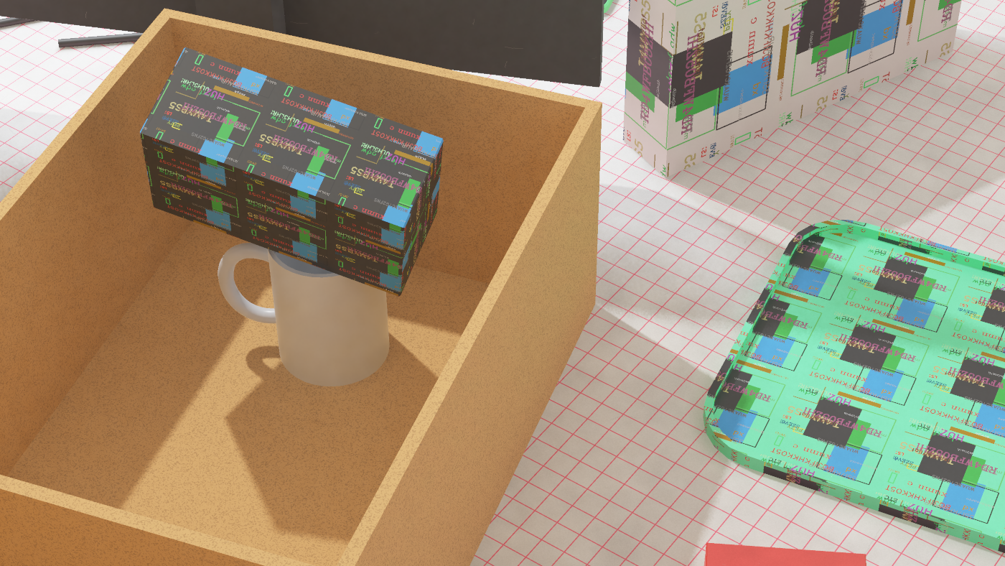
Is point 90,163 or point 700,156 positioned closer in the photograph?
point 90,163

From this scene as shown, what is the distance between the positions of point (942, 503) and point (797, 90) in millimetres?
380

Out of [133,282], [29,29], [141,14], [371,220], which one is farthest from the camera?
[29,29]

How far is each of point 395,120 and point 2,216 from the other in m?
0.265

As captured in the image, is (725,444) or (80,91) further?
(80,91)

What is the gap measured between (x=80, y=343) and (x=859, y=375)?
501 millimetres

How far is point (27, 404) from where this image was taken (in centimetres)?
122.4

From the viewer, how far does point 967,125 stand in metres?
1.473

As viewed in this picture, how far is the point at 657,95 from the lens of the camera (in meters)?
1.393

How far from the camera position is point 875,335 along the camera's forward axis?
1305 millimetres

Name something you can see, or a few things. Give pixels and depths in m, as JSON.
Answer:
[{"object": "mug", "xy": [315, 317], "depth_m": 1.234}]

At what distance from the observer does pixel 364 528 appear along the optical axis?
0.970m

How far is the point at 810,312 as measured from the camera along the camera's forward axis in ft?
4.338

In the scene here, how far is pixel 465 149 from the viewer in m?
1.272

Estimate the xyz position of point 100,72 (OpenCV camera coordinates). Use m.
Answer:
(-0.310, -0.162, 1.527)

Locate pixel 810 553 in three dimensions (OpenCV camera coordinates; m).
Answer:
(0.176, 0.155, 1.135)

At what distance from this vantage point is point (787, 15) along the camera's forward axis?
1400 millimetres

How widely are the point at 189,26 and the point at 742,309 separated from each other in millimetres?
410
